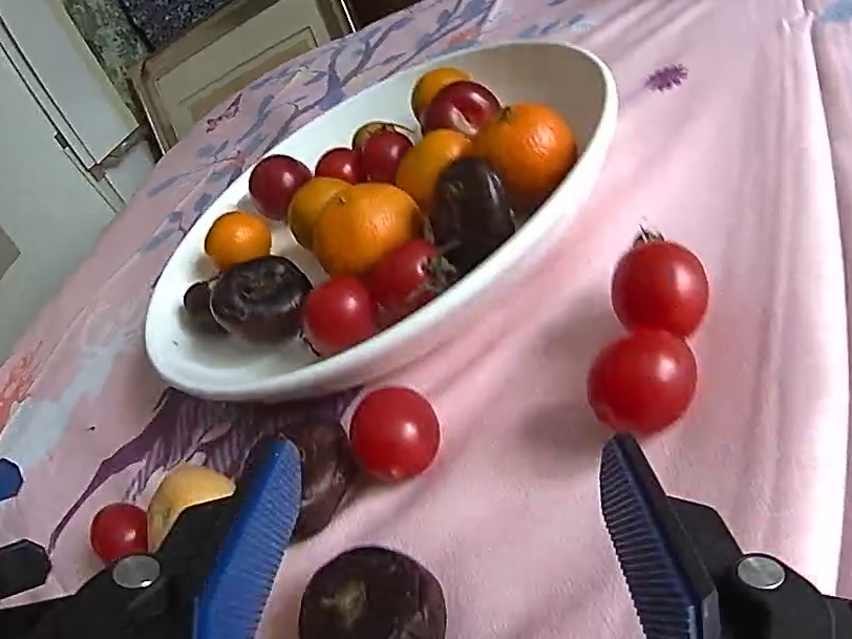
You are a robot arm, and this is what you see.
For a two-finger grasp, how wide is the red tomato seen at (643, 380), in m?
0.030 m
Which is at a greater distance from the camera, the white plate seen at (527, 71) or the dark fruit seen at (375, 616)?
The white plate
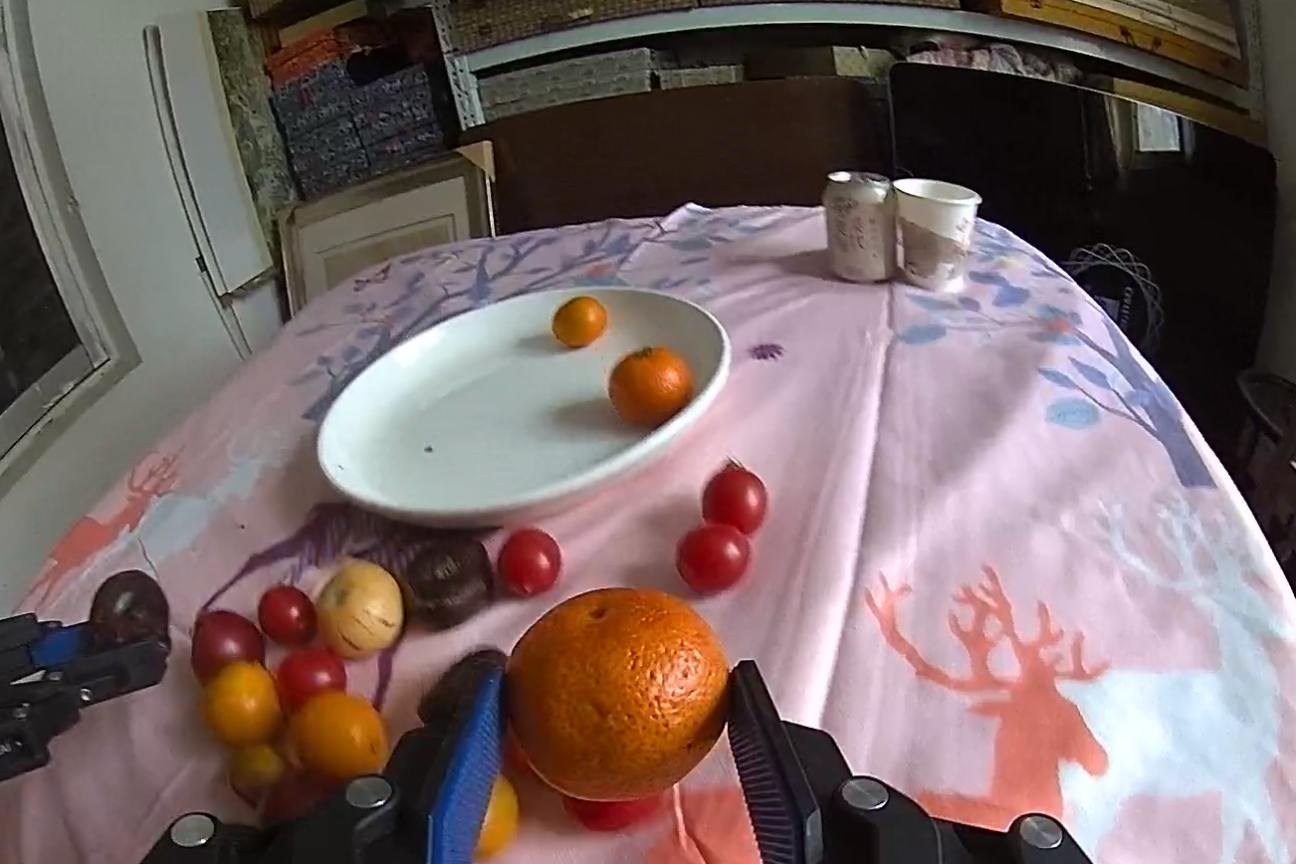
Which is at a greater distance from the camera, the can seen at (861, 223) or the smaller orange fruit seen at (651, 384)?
The can
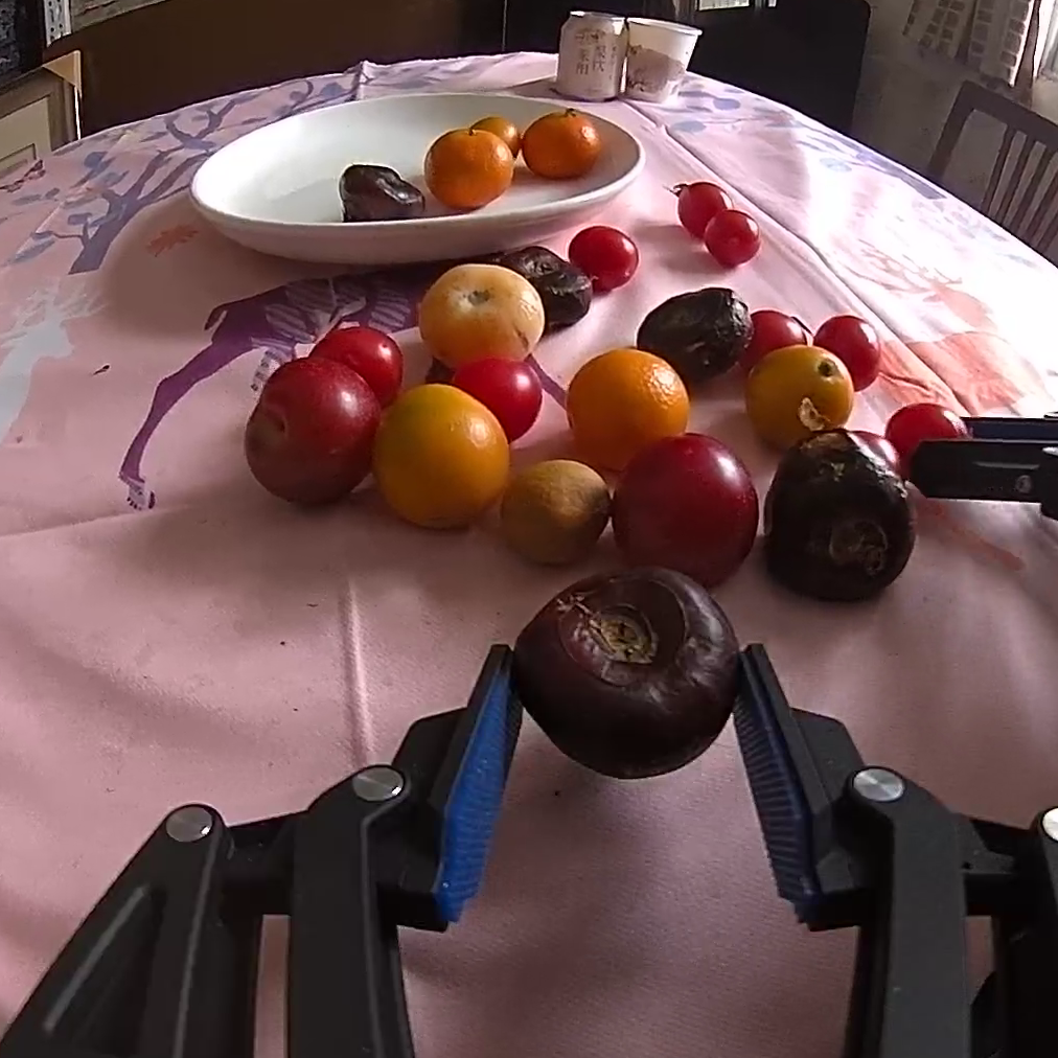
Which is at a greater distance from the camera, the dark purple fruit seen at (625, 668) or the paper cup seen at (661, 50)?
The paper cup
